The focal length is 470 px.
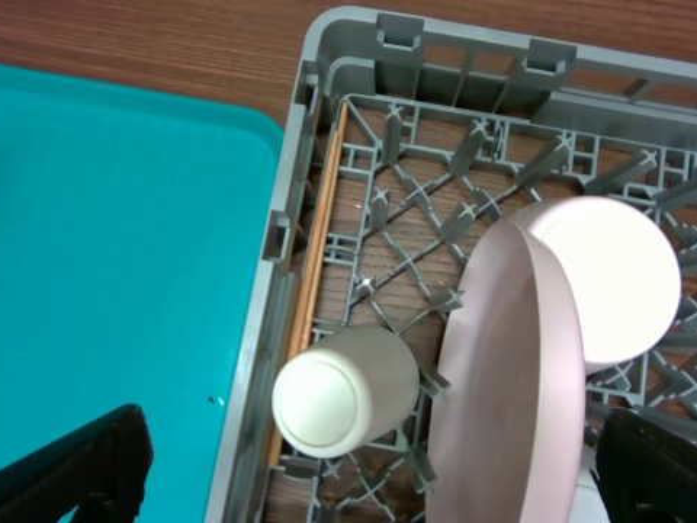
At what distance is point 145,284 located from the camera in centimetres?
37.1

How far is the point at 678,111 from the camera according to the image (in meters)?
0.307

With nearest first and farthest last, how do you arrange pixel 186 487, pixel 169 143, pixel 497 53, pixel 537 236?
pixel 537 236, pixel 497 53, pixel 186 487, pixel 169 143

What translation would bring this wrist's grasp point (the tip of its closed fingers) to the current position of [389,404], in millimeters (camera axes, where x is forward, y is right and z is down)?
(169, 19, 46)

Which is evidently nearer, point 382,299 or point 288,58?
point 382,299

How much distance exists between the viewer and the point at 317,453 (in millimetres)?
250

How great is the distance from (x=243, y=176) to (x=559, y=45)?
0.802 feet

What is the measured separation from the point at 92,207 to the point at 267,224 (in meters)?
0.197

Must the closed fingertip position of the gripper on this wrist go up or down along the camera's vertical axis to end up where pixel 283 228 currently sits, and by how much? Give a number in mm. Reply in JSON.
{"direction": "up", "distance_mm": 54}

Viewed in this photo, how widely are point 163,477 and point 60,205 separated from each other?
0.742ft

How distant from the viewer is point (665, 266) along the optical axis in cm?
26.0

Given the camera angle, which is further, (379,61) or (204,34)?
(204,34)

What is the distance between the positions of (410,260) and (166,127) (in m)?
0.227

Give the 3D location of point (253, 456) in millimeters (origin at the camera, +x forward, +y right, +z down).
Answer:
(292, -58, 120)

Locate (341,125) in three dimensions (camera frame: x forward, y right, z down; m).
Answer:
(0.358, -0.004, -0.103)

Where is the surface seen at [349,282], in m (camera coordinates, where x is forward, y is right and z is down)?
(0.355, 0.001, 0.016)

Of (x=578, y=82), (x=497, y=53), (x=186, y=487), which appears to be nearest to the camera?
(x=497, y=53)

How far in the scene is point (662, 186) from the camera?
1.166ft

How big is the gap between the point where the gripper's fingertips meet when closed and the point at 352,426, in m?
0.158

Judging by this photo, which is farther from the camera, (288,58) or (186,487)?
(288,58)

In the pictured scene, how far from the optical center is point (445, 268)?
360 mm

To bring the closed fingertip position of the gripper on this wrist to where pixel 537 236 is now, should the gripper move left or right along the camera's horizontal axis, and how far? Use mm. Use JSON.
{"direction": "right", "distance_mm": 105}

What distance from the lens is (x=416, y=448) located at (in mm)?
311

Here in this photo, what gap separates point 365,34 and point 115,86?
215 mm

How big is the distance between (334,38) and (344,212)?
0.122 m

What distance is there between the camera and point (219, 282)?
368 millimetres

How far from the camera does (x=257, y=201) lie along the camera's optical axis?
1.237 ft
